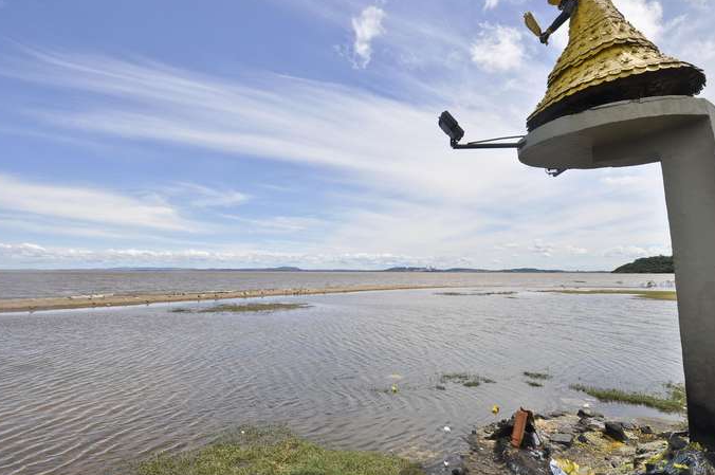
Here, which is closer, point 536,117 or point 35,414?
point 536,117

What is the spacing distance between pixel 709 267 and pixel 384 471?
6.26 metres

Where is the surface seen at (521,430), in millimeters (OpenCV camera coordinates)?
(3288, 3866, 8286)

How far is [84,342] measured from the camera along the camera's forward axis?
2090cm

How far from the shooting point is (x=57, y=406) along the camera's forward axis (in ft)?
36.4

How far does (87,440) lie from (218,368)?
723 centimetres

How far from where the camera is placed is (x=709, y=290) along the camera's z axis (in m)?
6.37

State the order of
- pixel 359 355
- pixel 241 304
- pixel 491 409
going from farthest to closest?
pixel 241 304 > pixel 359 355 > pixel 491 409

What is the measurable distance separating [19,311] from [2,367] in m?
24.5

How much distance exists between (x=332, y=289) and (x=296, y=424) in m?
68.1

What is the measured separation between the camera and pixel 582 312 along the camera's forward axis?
126 feet

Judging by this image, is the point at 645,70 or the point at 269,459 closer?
the point at 645,70

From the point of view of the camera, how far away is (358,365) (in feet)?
55.6

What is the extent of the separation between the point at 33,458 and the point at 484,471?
884 centimetres

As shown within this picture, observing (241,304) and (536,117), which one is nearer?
(536,117)

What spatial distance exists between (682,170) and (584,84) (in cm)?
207

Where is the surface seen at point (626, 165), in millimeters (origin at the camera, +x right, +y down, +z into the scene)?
(5049, -1353, 7753)

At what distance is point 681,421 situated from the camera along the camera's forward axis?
35.4ft

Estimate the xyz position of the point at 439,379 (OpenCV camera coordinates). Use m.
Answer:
(2.94, 5.13, 14.80)

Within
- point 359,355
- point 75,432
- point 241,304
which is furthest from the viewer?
point 241,304

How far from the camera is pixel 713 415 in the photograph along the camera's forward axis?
6.43 metres

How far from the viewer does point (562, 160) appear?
25.4ft

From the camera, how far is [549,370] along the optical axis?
16.5m
